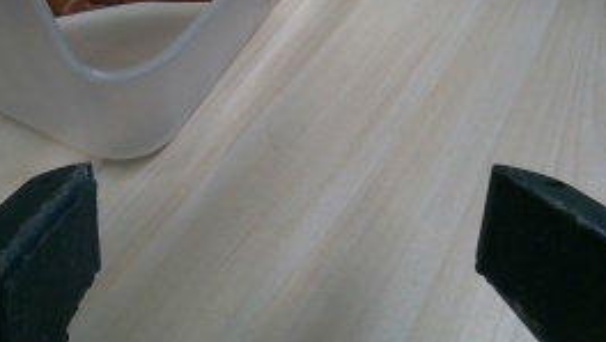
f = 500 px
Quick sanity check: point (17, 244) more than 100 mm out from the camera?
no

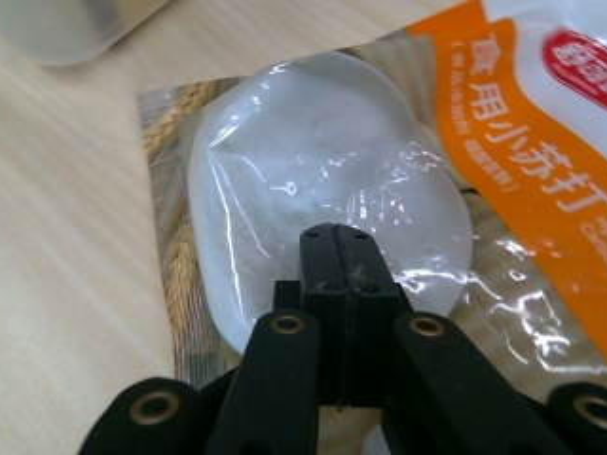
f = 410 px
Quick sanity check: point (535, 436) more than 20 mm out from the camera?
yes

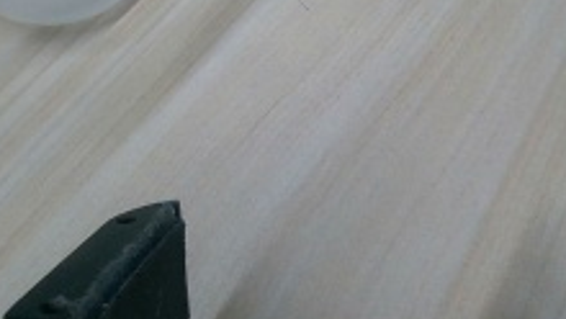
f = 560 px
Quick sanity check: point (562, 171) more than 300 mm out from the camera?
no

